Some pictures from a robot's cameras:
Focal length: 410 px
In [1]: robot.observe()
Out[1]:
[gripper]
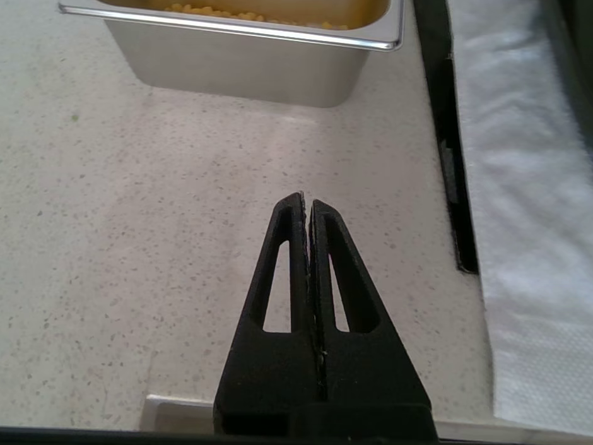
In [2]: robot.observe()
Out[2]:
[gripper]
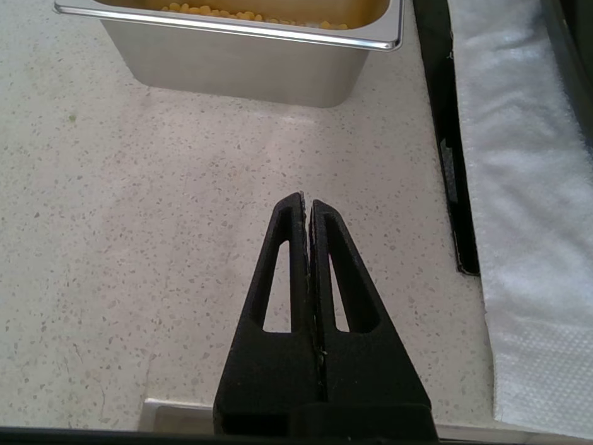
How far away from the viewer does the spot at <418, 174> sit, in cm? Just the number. 32.1
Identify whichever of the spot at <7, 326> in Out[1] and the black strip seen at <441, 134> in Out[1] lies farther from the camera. black strip seen at <441, 134> in Out[1]
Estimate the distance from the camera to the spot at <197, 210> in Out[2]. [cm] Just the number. 29.2
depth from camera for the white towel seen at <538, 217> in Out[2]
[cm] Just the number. 30.4
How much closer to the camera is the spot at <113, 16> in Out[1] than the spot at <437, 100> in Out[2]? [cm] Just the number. 9.7
